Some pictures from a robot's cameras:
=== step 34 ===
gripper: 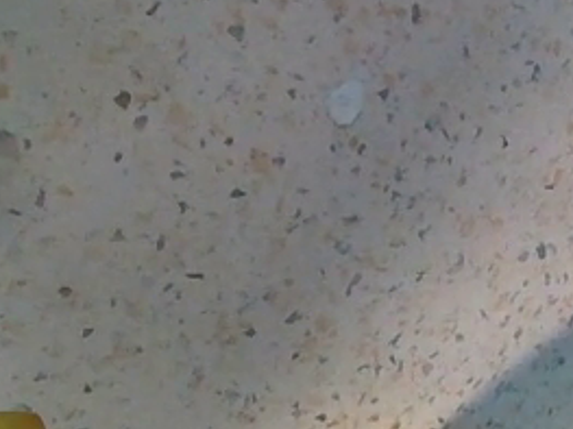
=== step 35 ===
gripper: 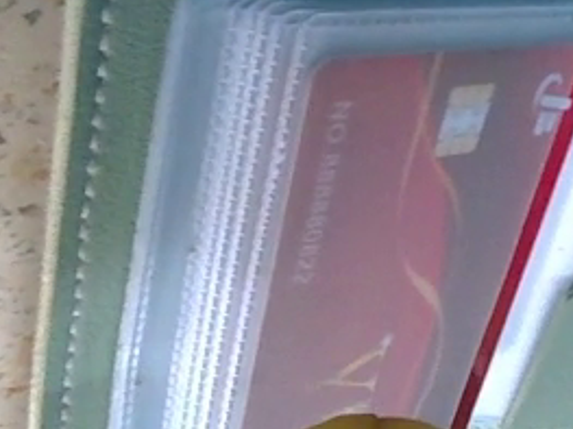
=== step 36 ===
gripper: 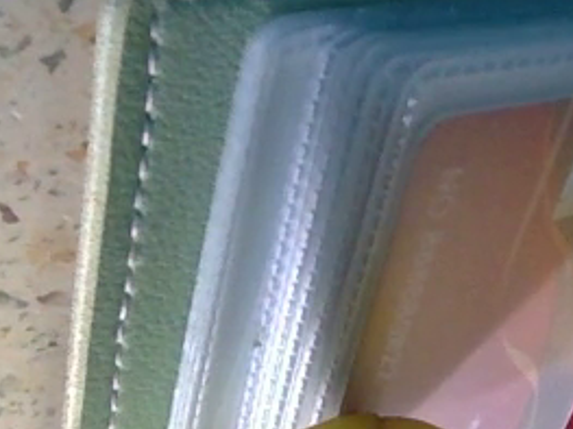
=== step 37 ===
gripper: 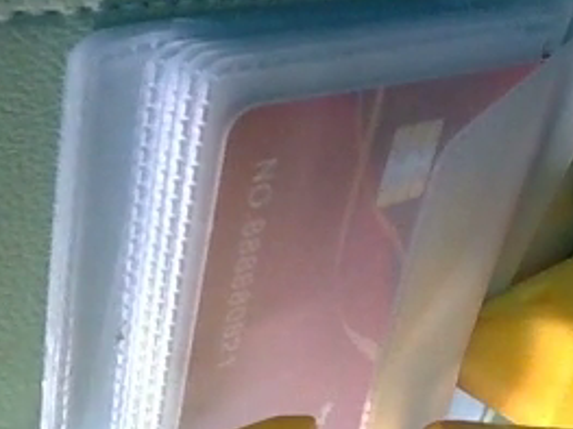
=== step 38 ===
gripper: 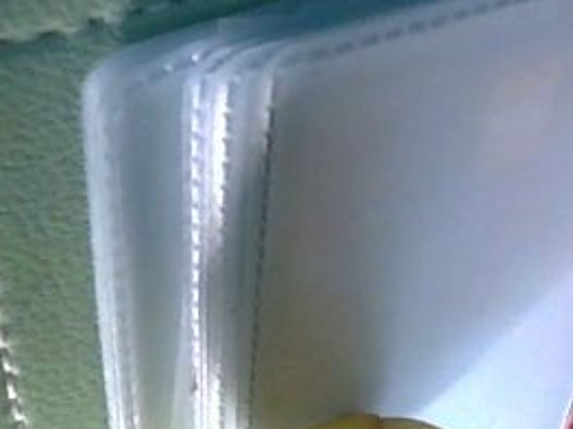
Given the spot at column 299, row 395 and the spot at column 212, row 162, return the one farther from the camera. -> the spot at column 299, row 395
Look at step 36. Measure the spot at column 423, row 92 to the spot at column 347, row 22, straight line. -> 0.9 cm
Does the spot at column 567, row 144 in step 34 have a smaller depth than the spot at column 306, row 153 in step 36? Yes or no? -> no
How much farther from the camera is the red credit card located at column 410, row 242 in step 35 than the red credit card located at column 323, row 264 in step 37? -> 2.0 cm
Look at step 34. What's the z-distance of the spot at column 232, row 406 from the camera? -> 15.7 cm
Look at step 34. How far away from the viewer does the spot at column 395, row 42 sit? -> 14.5 cm
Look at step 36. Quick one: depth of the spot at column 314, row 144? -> 7.2 cm
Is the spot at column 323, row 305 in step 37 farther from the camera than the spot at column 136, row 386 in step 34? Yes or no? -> no
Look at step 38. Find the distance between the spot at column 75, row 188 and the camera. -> 6.5 cm
